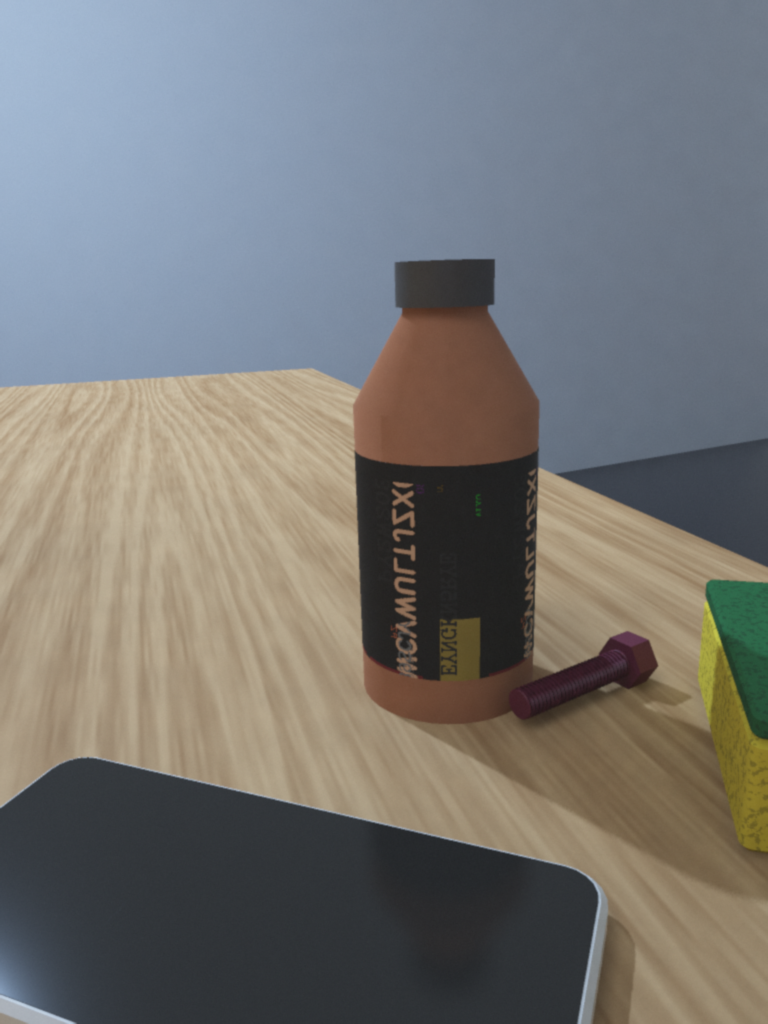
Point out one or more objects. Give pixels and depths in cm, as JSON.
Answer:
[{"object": "bottle", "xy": [446, 503], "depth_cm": 22.9}]

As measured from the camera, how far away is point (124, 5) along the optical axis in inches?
116.39

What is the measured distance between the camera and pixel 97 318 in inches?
124.70

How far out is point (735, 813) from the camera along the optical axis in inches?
7.74

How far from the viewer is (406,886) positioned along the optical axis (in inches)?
6.77

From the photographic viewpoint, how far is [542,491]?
514 millimetres

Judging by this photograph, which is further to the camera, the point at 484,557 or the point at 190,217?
the point at 190,217

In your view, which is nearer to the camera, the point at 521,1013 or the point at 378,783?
the point at 521,1013

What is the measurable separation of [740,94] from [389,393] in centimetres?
514.8

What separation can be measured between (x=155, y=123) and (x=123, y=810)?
340.4 centimetres

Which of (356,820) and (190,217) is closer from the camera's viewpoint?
(356,820)

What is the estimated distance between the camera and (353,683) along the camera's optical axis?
0.907 feet

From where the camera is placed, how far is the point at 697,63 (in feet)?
13.856

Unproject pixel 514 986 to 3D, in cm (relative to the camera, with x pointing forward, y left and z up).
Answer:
(14.7, -2.4, -8.8)

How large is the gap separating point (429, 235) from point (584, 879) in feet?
12.576

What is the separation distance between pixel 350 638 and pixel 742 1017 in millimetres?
187

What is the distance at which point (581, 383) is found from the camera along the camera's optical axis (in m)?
4.374

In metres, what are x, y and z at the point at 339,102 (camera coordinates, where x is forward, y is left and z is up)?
(3.405, 0.190, 1.750)
